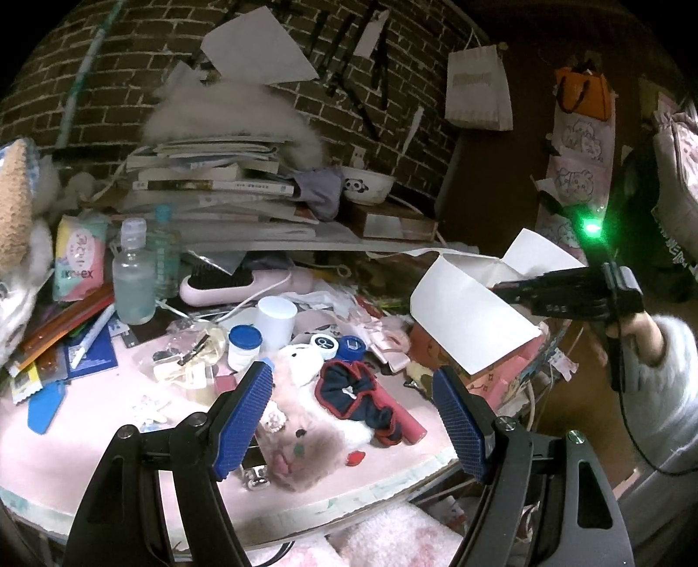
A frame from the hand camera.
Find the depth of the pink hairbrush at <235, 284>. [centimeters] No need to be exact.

30 centimetres

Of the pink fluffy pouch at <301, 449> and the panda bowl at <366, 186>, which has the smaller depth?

the pink fluffy pouch

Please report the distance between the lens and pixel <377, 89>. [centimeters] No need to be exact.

60 centimetres

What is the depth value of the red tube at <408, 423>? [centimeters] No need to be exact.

21 centimetres

